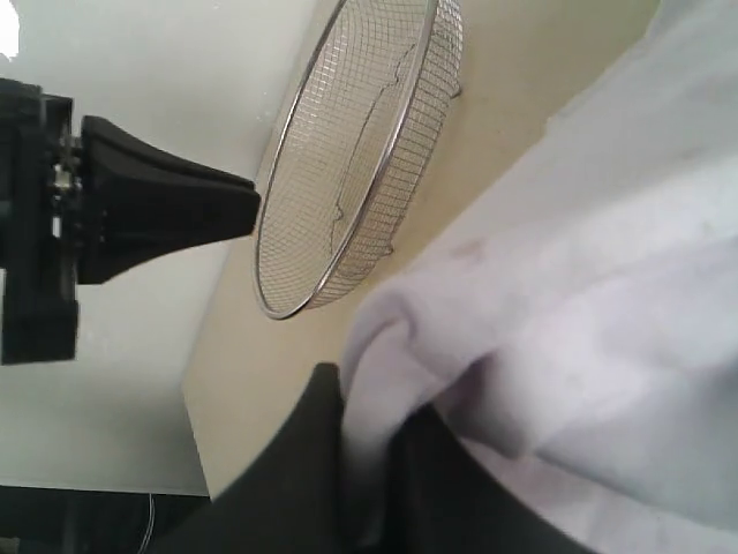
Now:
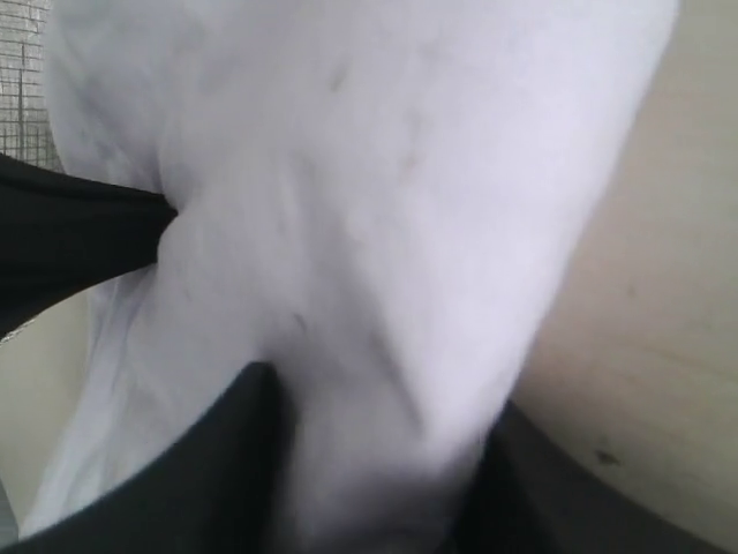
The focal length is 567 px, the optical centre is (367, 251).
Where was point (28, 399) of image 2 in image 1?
[266, 357]
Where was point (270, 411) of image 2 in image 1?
on the gripper
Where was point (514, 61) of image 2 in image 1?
out of view
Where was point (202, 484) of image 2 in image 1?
on the gripper
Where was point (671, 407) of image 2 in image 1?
out of view
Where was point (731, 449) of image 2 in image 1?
out of view
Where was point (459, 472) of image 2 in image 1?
on the gripper
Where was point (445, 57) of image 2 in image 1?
out of view
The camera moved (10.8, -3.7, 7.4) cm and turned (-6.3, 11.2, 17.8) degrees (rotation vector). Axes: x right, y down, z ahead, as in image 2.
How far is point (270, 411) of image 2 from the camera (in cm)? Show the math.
In image 1: it moves with the camera, so can't triangulate
Depth by eye ~ 9.3 cm
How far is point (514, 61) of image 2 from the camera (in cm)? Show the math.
In image 1: out of view, so can't triangulate
Depth by eye ~ 9.0 cm
